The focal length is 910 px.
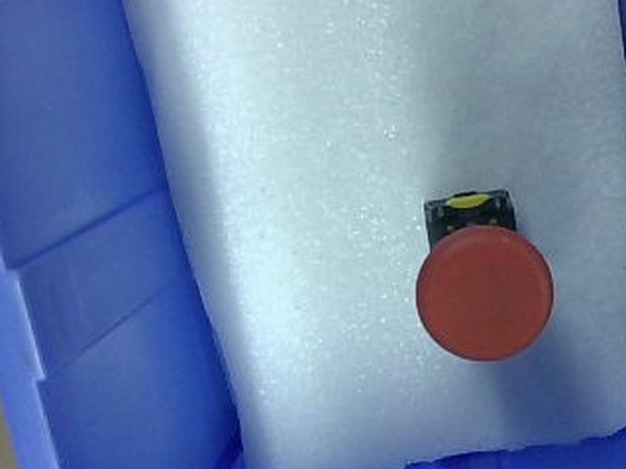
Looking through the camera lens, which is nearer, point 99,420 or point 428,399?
point 99,420

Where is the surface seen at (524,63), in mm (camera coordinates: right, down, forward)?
(64, -52, 270)

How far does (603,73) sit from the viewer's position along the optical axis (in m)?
0.27

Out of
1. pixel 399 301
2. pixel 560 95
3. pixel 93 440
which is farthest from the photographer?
pixel 399 301

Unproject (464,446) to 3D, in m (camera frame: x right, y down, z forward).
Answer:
(0.050, 0.071, 0.302)

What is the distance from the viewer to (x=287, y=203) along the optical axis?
0.955 ft

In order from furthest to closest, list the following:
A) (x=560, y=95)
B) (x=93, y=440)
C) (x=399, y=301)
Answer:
(x=399, y=301) > (x=560, y=95) > (x=93, y=440)

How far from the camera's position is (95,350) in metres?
0.25

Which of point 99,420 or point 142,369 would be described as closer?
point 99,420

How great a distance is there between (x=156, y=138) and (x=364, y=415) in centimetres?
11.3

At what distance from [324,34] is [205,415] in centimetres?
12.9

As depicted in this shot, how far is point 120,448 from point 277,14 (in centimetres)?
13.3

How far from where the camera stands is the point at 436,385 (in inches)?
11.73

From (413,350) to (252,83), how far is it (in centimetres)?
10.0

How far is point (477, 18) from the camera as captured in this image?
0.885 ft

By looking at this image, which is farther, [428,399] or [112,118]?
[428,399]

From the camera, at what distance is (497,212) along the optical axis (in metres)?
0.28

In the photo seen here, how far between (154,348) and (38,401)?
2.41 inches

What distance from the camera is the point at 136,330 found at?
0.27m

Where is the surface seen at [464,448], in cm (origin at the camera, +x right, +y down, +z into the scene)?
(5.0, 7.2, 30.3)

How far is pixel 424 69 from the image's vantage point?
10.83 inches

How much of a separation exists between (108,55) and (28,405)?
4.33 inches

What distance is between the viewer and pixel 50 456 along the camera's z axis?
8.89 inches
